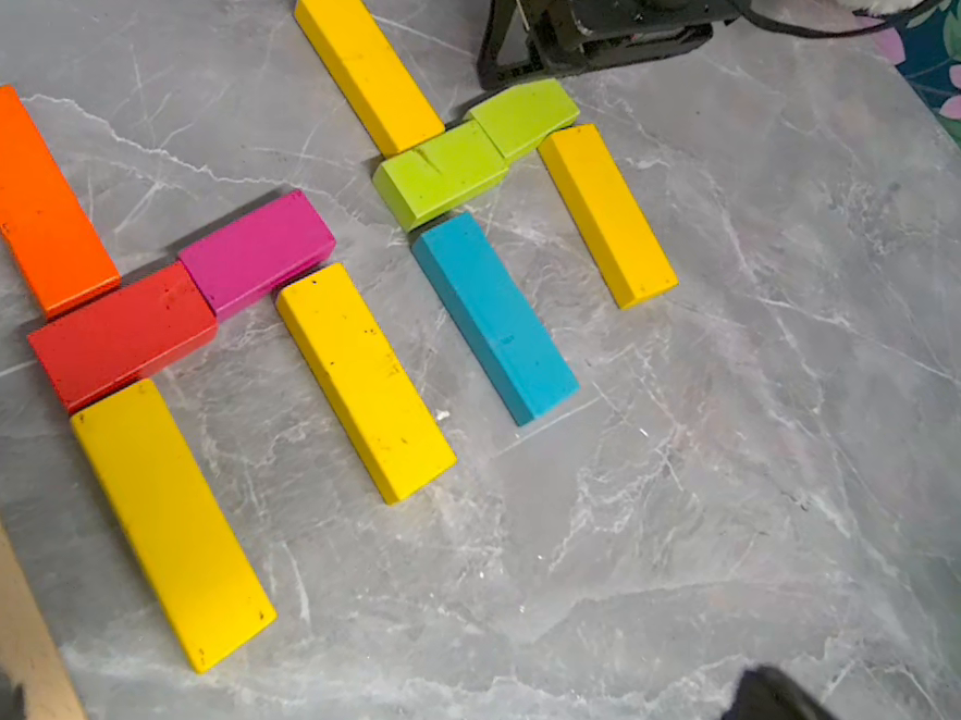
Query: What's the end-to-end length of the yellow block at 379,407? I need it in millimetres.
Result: 90 mm
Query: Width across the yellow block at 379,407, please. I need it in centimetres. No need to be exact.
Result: 3 cm
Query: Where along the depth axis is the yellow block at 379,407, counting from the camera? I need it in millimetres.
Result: 286 mm
